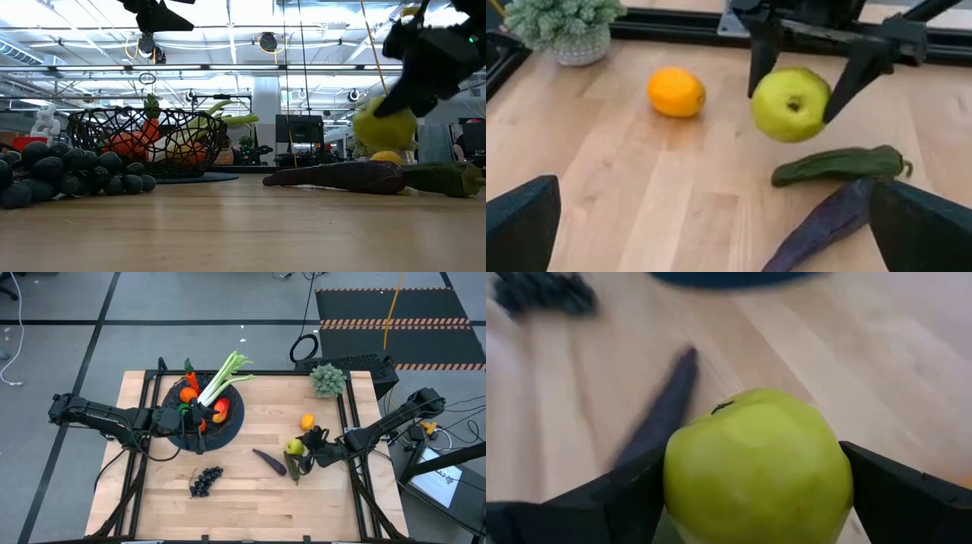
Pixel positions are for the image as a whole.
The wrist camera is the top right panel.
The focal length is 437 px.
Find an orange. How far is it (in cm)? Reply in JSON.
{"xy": [675, 92], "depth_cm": 51.6}
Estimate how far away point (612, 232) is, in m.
0.415
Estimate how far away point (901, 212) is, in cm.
9.3
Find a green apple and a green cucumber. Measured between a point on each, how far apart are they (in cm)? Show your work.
Green apple: pixel (789, 103), depth ≈ 39.8 cm
Green cucumber: pixel (840, 163), depth ≈ 43.0 cm
Gap in the image plane ≈ 8.2 cm
Depth gap = 43.0 − 39.8 = 3.2 cm
Total distance = √(gap in the image plane² + depth gap²) = √(8.2² + 3.2²) = 8.8 cm
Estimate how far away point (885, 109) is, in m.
0.532
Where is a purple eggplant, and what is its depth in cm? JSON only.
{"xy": [810, 234], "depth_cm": 37.8}
